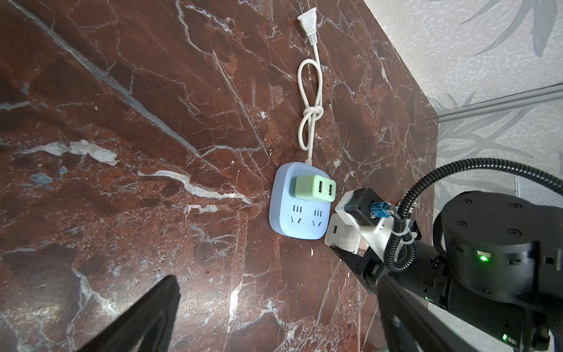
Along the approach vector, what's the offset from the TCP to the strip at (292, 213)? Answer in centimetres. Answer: Approximately 15.4 cm.
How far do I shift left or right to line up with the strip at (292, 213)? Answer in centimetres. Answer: 1.9 cm to the right, roughly.
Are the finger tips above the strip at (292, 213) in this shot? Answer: No.
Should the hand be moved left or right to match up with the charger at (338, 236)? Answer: Confirmed: right.
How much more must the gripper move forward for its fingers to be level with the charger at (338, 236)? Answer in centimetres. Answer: The charger at (338, 236) is 18.3 cm ahead.
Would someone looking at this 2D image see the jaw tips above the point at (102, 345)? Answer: Yes.
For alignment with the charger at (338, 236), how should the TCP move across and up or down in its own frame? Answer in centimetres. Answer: It's 9.7 cm to the right and 13.9 cm down in the gripper's frame.
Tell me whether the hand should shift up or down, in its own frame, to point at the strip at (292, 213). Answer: To aim directly at the strip at (292, 213), the end effector must shift, in its own frame, down.
